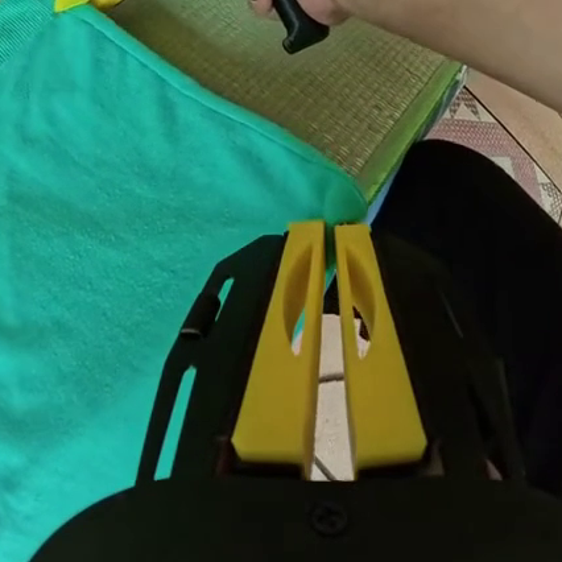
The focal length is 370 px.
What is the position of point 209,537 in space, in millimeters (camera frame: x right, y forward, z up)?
(-12, 50, -40)

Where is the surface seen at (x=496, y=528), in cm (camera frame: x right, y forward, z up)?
(3.2, 4.5, -4.0)

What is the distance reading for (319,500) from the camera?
54mm

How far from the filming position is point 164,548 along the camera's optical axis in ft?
0.161

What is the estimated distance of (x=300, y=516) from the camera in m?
0.052

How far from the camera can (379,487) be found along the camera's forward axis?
5.4 cm

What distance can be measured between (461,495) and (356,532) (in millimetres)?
18

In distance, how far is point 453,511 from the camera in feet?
0.160

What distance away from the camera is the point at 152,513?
53 mm

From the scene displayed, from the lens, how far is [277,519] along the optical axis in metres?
0.052

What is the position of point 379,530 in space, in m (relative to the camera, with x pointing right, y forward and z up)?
(0.014, 0.049, -0.039)

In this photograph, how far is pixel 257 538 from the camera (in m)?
0.050

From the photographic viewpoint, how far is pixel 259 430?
2.68 inches
